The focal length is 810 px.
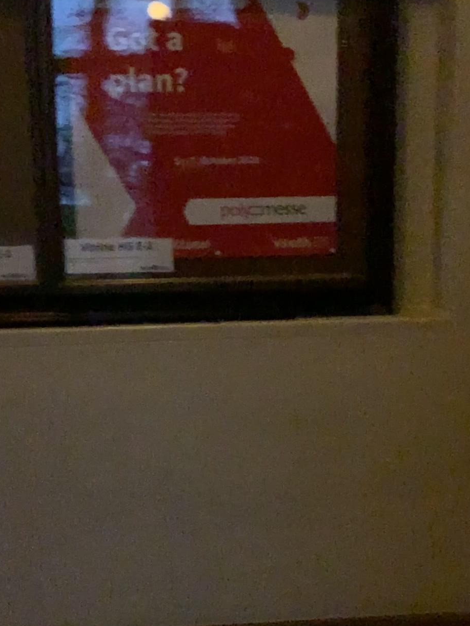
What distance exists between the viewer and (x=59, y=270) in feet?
6.14

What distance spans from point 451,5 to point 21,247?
1.16 m

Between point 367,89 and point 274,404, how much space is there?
76 centimetres

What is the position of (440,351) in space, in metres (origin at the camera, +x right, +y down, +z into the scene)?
(0.49, 0.09, 1.93)

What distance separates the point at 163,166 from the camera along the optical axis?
1.93 m

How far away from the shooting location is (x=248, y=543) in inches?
78.4

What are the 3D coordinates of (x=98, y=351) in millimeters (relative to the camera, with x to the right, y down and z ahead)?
(-316, 88, 1893)

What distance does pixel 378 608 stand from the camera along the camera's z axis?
80.0 inches

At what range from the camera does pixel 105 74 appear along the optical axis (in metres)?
1.89

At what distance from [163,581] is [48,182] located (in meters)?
1.00

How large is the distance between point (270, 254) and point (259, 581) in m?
0.80

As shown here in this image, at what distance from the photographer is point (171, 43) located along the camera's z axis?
6.19 feet

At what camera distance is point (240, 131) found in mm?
1931

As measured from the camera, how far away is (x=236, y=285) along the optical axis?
190cm

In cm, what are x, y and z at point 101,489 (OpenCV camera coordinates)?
(-31, 42, 194)

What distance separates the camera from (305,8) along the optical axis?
189 centimetres

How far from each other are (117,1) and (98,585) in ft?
4.53

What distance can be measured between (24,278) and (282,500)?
0.81 metres
